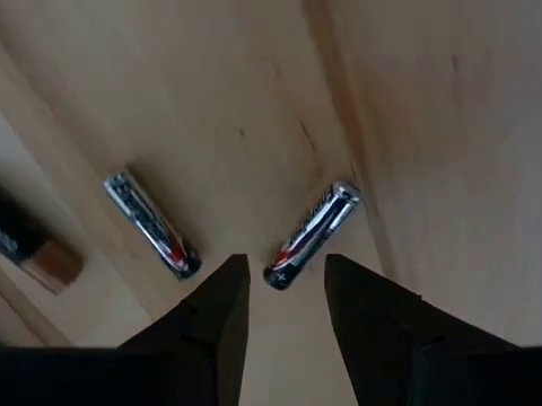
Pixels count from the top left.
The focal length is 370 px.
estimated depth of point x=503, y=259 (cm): 12.7
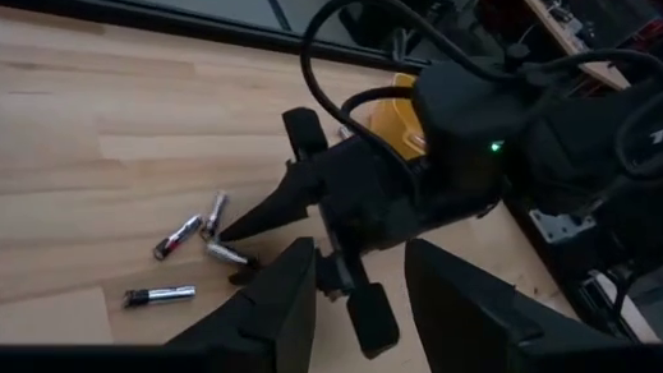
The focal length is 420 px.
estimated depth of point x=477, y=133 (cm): 22.3
